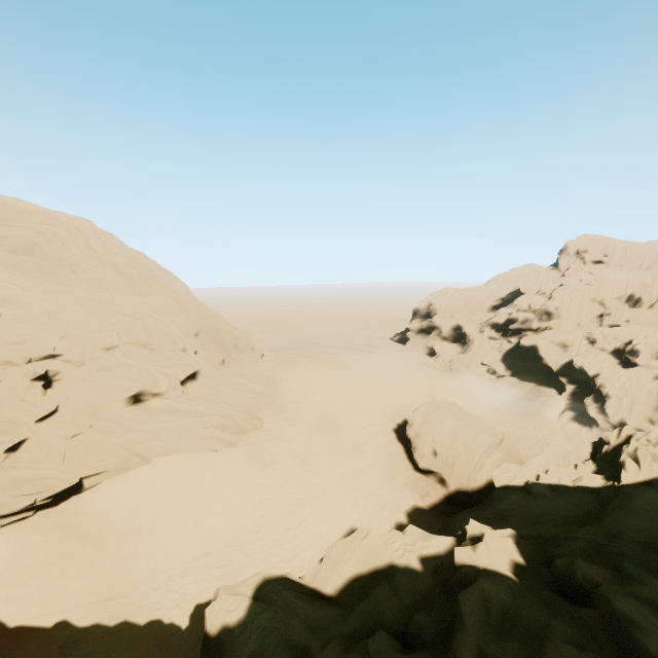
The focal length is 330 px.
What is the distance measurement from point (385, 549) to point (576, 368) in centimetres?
4901

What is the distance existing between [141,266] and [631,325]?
6205 centimetres

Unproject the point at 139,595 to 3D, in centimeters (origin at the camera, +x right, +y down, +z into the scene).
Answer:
(-974, 1370, 1689)

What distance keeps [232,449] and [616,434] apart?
25.5 m

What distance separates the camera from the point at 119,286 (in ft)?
94.5

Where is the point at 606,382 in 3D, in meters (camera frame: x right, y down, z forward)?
(32.16, 6.27, 38.19)

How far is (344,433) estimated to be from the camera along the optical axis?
31.5 m

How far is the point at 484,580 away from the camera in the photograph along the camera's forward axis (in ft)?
18.8

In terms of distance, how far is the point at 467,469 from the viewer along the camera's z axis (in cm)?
2617

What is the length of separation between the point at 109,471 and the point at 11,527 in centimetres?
465

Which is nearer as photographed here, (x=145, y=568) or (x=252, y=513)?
(x=145, y=568)

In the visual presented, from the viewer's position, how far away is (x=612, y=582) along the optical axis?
6.26 metres

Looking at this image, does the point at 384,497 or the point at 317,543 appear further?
the point at 384,497

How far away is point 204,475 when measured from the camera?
23219mm

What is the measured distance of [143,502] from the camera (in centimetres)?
2023

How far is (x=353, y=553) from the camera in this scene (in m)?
8.37

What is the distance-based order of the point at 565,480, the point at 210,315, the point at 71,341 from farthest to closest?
the point at 210,315 → the point at 71,341 → the point at 565,480

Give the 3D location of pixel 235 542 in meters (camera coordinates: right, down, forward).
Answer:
(-5.85, 13.40, 20.67)

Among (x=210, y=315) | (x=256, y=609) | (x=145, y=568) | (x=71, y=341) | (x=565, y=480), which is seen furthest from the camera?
(x=210, y=315)

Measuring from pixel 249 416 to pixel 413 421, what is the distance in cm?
1526

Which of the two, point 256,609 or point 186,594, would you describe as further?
point 186,594

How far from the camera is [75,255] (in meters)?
28.0

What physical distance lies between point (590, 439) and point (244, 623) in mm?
40792
